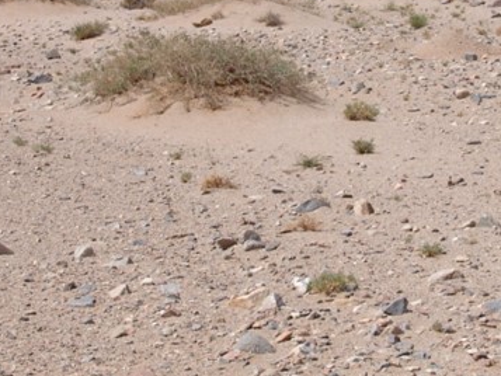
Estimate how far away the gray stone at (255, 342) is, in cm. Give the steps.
Edge pixels: (235, 349), (274, 344)
True size ≈ 20.4 cm
Apparent size = √((274 − 235)² + (349 − 344)²) = 39 px
Focal length ≈ 1450 px
Depth = focal length × true size / apparent size = 1450 × 20.4 / 39 = 758.5 cm
